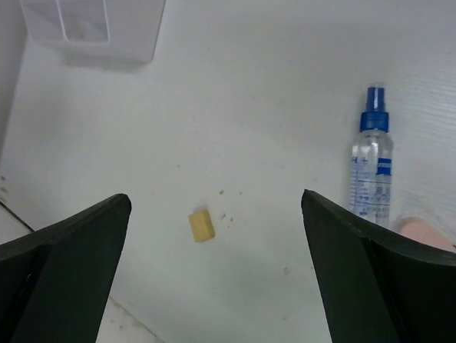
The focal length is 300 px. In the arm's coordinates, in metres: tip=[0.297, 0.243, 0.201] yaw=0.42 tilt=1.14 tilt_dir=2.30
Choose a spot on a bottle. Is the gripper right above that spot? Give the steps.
Bottle: pixel (370, 189)
Where the gripper would land: (320, 204)
Error right in the image ≈ 0.049 m
Error up in the image ≈ 0.010 m
Image right, in the arm's axes = (cos(yaw), sin(yaw)) = (cos(0.42), sin(0.42)) = (0.913, 0.408)
Image up, in the arm's axes = (-sin(yaw), cos(yaw)) = (-0.408, 0.913)
Move = error right * image right + error up * image up = 0.049 * (0.913, 0.408) + 0.010 * (-0.408, 0.913) = (0.041, 0.029) m
Goal = tip + move = (0.297, 0.243) + (0.041, 0.029) = (0.338, 0.272) m
Distance to move = sqrt(0.041^2 + 0.029^2) = 0.050 m
Lined up (within 0.02 m)? 0.050 >= 0.02, so no
